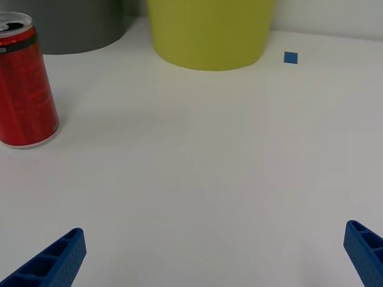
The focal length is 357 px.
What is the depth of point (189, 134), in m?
0.339
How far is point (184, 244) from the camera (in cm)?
23.7
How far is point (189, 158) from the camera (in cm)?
31.0
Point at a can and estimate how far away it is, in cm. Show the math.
Position in the image: (25, 82)
Endpoints: (29, 16), (29, 145)
Size in the image = 145 - 16 = 129 px
True size ~ 10.6 cm
Depth = focal length * true size / size in the image = 357 * 10.6 / 129 = 29.3 cm
